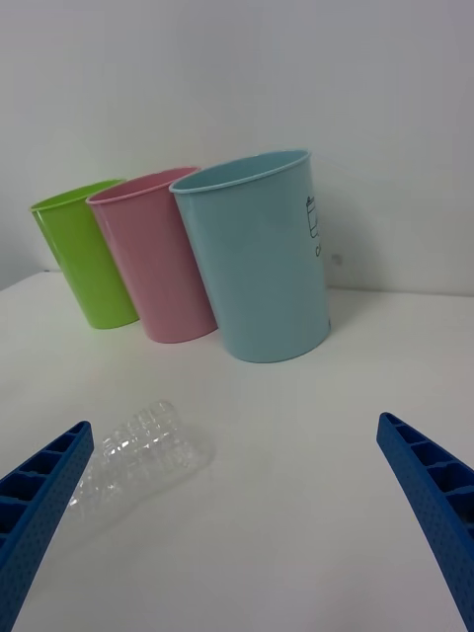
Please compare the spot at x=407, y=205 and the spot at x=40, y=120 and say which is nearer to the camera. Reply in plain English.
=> the spot at x=407, y=205
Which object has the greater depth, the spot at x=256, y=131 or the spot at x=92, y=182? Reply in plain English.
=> It's the spot at x=92, y=182.
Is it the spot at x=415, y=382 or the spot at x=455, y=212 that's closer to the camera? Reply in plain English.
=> Pretty sure it's the spot at x=415, y=382.
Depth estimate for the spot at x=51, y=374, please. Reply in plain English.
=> It's about 0.592 m away.
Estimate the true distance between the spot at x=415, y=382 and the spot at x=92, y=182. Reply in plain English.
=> I get 0.720 m.
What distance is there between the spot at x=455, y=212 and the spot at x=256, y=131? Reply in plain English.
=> ~0.283 m
